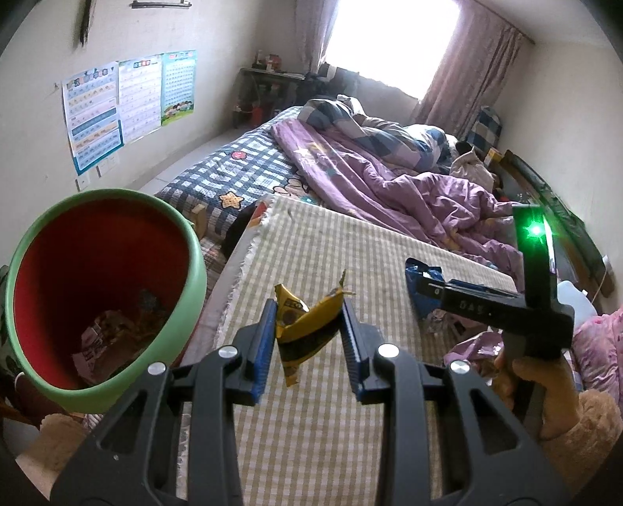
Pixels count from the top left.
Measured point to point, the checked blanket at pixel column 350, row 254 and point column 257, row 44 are 10 feet apart.
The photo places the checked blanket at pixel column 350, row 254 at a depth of 1 foot.
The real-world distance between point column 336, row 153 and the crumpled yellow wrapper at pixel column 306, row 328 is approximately 4 feet.
